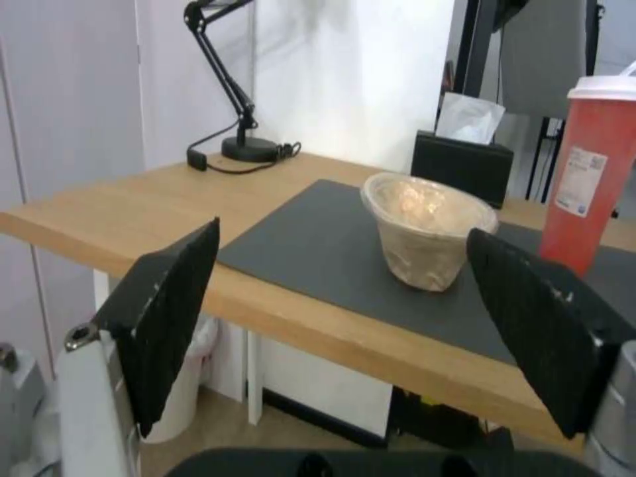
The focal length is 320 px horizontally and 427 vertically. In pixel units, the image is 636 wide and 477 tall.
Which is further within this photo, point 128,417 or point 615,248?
point 615,248

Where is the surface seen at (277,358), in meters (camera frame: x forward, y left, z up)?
(1.198, 0.147, -0.321)

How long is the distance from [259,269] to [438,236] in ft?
0.62

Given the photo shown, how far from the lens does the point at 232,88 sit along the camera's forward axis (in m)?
0.79

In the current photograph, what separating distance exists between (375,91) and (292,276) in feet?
2.08

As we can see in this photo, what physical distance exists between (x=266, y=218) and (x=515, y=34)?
1.89 m

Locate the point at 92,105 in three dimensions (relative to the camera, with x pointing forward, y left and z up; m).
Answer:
(0.888, 0.629, 0.290)

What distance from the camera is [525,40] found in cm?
167.9

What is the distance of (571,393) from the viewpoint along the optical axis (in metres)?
0.08

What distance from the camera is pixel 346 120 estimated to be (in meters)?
0.90

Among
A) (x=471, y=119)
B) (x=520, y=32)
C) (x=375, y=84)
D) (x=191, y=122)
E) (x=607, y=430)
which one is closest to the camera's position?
(x=607, y=430)

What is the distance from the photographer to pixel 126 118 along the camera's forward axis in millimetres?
1012

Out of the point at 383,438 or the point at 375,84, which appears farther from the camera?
the point at 383,438

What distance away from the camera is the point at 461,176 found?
688 millimetres

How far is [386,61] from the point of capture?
0.84 m

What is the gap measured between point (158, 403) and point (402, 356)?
0.22m

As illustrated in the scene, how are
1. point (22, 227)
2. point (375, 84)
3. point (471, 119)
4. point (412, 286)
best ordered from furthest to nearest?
point (375, 84) → point (471, 119) → point (22, 227) → point (412, 286)

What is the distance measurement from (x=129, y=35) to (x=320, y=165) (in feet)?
2.31

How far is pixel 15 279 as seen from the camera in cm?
76.1

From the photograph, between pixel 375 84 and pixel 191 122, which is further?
pixel 191 122

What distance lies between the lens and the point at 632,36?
2.05 metres

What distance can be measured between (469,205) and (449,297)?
0.11m

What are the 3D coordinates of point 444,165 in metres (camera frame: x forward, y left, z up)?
(0.692, -0.274, 0.126)
